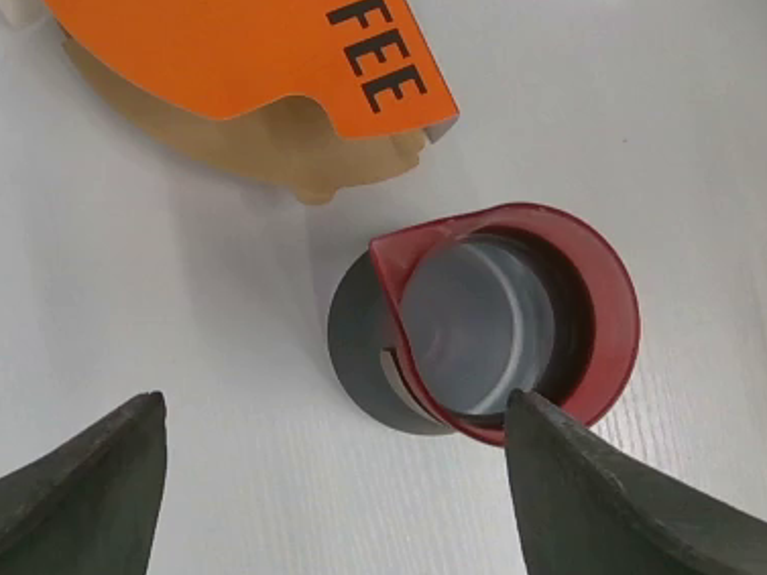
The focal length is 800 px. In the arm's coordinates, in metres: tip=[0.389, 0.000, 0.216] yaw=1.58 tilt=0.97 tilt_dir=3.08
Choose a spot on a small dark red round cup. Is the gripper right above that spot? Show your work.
Small dark red round cup: at (556, 257)
Going straight down, the gripper lands at: (297, 391)
Error right in the image ≈ 0.079 m
Error up in the image ≈ 0.043 m
Image right, in the arm's axes = (cos(yaw), sin(yaw)) = (cos(1.58), sin(1.58)) = (-0.009, 1.000)
Image up, in the arm's axes = (-sin(yaw), cos(yaw)) = (-1.000, -0.009)
Move = error right × image right + error up × image up = 0.079 × (-0.009, 1.000) + 0.043 × (-1.000, -0.009) = (-0.044, 0.079) m
Goal = tip + move = (0.389, 0.000) + (-0.044, 0.079) = (0.345, 0.079) m
Distance to move = √((-0.044)² + 0.079²) = 0.090 m
Lined up (within 0.02 m)? 0.090 ≥ 0.02, so no
